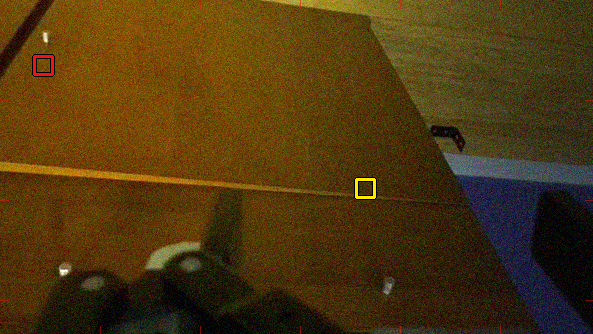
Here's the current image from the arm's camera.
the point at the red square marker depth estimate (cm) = 89
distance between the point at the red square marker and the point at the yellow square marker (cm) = 56
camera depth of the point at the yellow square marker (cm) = 79
